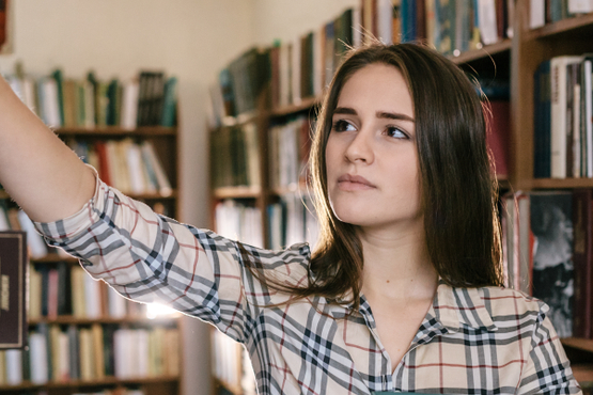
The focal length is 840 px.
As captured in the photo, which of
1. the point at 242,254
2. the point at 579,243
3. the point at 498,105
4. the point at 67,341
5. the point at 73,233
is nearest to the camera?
the point at 73,233

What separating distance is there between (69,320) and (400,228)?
10.4 ft

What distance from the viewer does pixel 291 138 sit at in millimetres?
3292

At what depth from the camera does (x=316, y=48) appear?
10.1ft

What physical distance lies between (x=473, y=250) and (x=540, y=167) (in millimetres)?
696

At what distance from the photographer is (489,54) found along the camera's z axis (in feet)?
6.44

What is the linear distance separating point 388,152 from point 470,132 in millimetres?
132

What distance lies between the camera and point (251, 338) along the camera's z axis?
1.16 meters

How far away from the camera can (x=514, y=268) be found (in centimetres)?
184

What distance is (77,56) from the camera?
440cm

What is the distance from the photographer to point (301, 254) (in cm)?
123

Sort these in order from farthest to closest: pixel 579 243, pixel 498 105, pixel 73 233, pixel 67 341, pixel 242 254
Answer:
pixel 67 341 → pixel 498 105 → pixel 579 243 → pixel 242 254 → pixel 73 233

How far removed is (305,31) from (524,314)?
296 cm

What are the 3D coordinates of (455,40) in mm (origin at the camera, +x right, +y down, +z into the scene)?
(395, -389, 2106)

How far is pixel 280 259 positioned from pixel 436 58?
36cm

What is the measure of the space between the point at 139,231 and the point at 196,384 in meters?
3.52

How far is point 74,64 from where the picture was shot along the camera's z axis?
14.4 feet

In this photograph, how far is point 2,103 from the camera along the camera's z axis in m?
0.79

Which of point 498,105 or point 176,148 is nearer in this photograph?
point 498,105

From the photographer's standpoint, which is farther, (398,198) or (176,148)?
(176,148)

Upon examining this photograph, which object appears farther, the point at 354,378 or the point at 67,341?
the point at 67,341

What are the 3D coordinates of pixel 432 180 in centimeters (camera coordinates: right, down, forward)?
(19, -2, 116)

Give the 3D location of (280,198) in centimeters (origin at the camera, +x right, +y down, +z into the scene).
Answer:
(-7, 0, 363)
